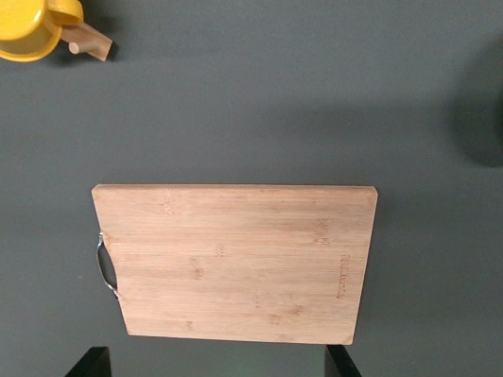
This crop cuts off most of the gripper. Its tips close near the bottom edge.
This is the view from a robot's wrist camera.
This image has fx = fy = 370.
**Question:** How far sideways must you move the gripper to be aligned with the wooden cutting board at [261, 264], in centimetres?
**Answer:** 3.4 cm to the right, approximately.

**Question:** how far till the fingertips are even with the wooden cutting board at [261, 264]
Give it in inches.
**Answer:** Approximately 11.8 in.

